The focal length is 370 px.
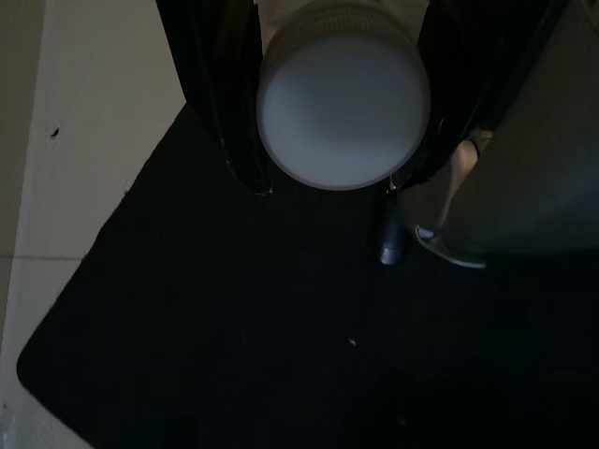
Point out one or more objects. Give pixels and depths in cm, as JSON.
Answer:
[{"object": "round white cap", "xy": [342, 104], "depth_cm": 7.4}]

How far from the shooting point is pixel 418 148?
89 millimetres

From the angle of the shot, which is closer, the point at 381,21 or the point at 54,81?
the point at 381,21

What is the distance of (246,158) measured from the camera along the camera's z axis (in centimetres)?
8.7

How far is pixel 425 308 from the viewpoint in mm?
628

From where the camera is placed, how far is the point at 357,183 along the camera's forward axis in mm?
84

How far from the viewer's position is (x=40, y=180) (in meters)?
0.76

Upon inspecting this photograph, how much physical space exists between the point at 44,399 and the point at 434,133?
2.893 feet

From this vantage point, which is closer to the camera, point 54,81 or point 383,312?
point 383,312

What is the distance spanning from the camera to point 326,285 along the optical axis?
655mm

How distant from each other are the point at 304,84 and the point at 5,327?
0.86 meters

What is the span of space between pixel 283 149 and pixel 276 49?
2.0 cm

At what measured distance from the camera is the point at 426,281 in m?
0.63

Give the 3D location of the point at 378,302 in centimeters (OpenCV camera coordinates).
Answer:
(13.4, 12.2, 64.0)

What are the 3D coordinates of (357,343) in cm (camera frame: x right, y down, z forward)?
(9.9, 19.3, 64.0)

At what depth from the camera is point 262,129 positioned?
78 millimetres

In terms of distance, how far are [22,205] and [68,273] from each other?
0.581 feet

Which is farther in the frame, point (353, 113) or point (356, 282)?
point (356, 282)
